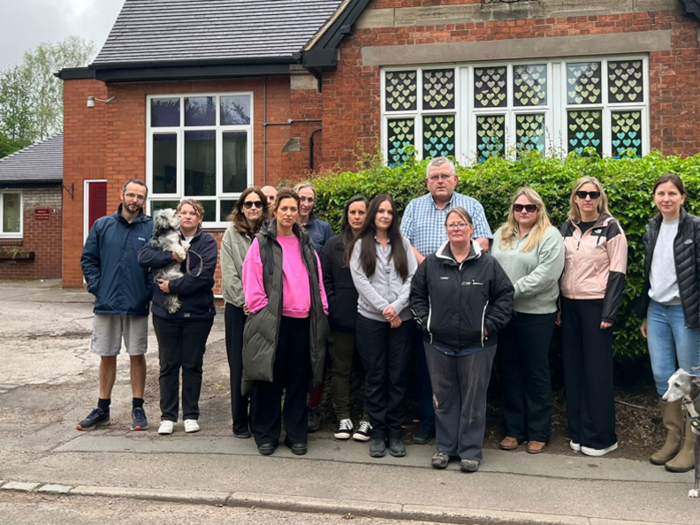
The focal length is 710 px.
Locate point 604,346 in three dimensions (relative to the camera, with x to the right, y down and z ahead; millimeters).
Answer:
(1923, 639, 5323)

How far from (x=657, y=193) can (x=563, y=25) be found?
6.82 meters

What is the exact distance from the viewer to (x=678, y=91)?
10.6 m

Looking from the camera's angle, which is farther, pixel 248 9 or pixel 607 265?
pixel 248 9

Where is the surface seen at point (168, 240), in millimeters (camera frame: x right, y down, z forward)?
(-1477, -176, 5899)

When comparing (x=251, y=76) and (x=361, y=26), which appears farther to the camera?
(x=251, y=76)

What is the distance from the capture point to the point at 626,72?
10.9 metres

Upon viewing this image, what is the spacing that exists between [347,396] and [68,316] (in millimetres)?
8209

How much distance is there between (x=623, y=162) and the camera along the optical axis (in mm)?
6177

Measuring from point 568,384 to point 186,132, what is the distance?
10.8m

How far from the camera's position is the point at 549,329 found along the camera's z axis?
5400mm

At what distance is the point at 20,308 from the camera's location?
13.8 meters

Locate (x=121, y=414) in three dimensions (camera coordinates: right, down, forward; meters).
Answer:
(-2.10, 1.40, 6.68)

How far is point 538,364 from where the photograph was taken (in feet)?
17.8

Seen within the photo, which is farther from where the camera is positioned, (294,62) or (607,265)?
(294,62)

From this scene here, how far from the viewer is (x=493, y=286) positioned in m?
5.11

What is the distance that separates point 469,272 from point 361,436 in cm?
168

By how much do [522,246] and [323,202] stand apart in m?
2.18

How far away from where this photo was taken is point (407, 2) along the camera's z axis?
11.5 m

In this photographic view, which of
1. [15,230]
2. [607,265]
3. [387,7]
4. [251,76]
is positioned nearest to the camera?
[607,265]

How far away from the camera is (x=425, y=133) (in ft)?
37.8

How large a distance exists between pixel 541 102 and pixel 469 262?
275 inches

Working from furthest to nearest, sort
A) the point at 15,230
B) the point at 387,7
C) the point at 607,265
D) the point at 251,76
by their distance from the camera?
the point at 15,230
the point at 251,76
the point at 387,7
the point at 607,265
